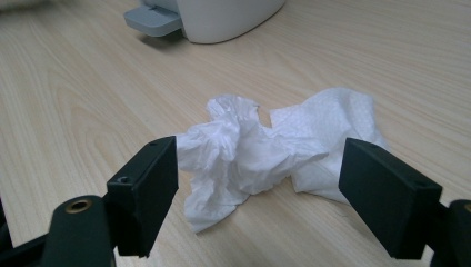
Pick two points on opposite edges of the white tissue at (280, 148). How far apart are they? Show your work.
Real size ≈ 12.6 cm
Opposite edges: (182, 169), (376, 128)
Apparent size = √((376 - 182)² + (169 - 128)²) = 198 px
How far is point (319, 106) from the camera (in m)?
0.161
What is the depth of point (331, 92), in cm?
16.1
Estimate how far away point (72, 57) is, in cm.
27.8
